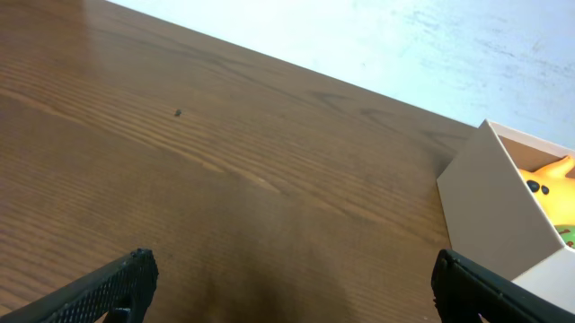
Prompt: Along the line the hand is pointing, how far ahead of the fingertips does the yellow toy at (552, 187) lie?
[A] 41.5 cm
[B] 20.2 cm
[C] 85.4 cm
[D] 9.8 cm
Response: [B]

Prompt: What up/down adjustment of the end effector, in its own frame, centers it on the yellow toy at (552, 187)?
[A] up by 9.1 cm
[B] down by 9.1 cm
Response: [B]

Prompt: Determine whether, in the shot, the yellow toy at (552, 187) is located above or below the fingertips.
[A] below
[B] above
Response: [B]

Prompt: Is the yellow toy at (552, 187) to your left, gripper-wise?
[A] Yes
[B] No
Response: [B]

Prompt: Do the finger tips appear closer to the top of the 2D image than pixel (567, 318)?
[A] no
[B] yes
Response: [B]

